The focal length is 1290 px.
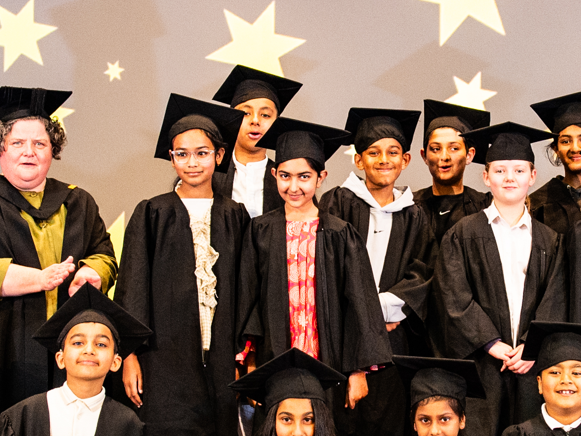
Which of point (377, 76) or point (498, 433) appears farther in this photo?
point (377, 76)

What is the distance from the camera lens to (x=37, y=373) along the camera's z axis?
472 cm

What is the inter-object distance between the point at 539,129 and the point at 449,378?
1.91 m

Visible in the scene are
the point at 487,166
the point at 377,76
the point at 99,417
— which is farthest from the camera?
the point at 377,76

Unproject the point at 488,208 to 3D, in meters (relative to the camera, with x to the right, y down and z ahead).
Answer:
(0.75, -0.04, 4.84)

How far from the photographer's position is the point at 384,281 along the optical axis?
4959mm

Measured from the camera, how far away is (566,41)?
20.1ft

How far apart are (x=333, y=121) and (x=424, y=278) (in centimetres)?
155

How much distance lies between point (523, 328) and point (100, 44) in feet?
8.83

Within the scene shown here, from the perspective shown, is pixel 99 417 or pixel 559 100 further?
pixel 559 100

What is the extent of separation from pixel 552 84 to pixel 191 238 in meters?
2.26

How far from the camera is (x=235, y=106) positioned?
17.6 feet

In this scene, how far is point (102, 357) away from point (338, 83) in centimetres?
253

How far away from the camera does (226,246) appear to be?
476 cm

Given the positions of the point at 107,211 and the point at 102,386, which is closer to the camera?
the point at 102,386

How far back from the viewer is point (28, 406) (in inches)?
162

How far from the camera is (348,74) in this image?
245 inches

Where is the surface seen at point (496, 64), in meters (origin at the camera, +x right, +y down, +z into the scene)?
(1.00, -0.74, 6.16)

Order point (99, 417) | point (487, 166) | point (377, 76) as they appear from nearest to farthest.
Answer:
point (99, 417) < point (487, 166) < point (377, 76)

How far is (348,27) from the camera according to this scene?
20.5 ft

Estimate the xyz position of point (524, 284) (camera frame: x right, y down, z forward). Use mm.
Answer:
(863, 247, 4686)

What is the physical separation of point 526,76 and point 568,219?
1.26 meters

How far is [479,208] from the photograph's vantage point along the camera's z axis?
5.05 metres
